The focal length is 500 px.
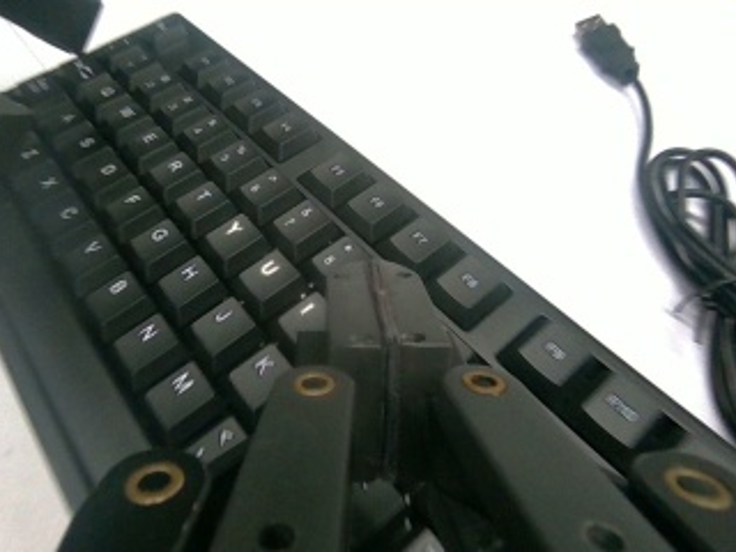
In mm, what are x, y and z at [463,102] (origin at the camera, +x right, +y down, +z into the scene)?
(41, -75, 220)

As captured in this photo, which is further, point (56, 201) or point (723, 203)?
point (723, 203)

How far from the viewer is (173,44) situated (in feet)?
0.681

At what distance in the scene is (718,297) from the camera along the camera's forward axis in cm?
15.9

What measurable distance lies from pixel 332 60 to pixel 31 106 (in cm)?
13.0

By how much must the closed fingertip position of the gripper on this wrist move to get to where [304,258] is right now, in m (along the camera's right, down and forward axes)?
(-0.018, -0.014, 0.037)

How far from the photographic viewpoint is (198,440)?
0.386ft

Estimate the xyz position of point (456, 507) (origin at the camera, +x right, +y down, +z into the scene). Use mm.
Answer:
(12, 33, 72)

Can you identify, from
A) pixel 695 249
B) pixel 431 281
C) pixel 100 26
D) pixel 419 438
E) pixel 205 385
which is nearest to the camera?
pixel 419 438

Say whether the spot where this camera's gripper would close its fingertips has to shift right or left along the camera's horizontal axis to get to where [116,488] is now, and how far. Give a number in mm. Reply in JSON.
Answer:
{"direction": "left", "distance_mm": 26}

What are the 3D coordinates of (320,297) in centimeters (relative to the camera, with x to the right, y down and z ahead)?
(-1.3, 0.6, 13.9)

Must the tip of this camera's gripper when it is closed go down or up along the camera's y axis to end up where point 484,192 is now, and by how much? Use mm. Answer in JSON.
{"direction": "up", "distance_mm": 40}

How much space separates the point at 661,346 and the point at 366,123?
0.134 metres

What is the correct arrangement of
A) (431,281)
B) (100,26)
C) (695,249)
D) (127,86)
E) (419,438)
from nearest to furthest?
1. (419,438)
2. (431,281)
3. (695,249)
4. (127,86)
5. (100,26)

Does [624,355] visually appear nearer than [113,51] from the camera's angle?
Yes

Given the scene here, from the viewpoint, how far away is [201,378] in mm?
125

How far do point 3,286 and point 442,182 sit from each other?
153mm

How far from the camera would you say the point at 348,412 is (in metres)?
0.065

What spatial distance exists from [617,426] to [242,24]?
9.50 inches

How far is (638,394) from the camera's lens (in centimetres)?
12.7

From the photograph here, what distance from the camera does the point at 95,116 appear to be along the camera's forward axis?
0.598 ft

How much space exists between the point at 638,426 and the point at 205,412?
103 mm

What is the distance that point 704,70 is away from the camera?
0.240 metres

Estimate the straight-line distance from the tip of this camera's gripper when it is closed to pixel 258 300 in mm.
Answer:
39

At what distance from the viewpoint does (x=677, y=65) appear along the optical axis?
0.242 metres

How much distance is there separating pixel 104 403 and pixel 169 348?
21 millimetres

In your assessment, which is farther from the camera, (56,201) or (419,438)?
(56,201)
